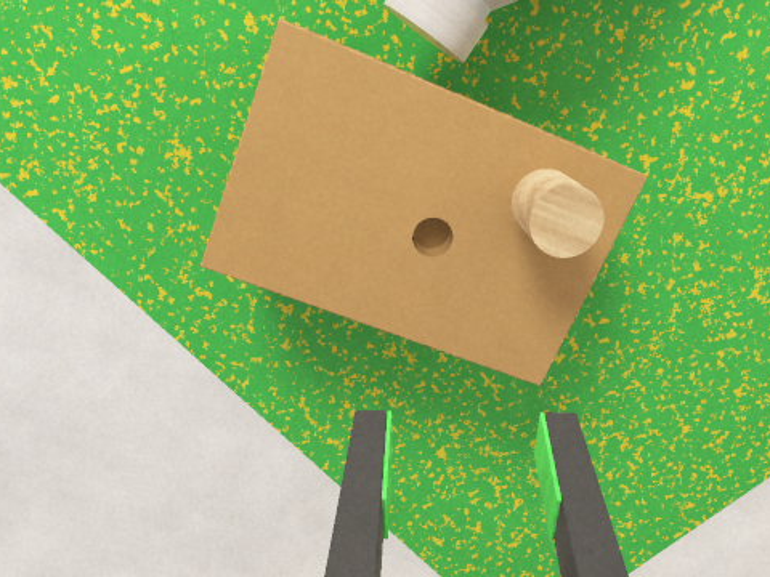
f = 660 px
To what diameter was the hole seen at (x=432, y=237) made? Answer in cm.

1.2

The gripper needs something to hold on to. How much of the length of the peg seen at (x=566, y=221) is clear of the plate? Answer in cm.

2.5

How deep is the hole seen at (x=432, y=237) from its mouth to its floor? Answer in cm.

0.9

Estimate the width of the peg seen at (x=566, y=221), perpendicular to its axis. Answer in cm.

1.9

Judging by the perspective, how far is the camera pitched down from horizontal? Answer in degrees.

71

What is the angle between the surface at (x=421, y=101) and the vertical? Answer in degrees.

90

